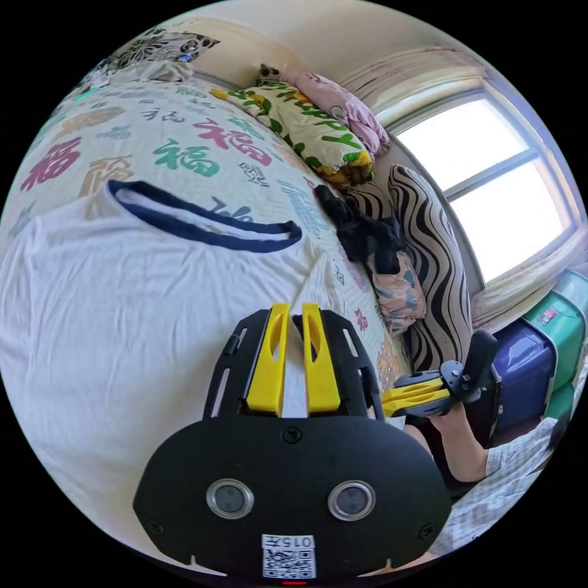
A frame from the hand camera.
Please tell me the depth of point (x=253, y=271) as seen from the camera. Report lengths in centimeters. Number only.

18.9

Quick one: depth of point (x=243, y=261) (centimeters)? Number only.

18.3

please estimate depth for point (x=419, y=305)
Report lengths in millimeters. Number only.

488

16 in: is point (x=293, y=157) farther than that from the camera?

Yep.

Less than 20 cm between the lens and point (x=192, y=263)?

Yep.

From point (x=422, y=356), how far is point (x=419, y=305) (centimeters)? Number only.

18.6

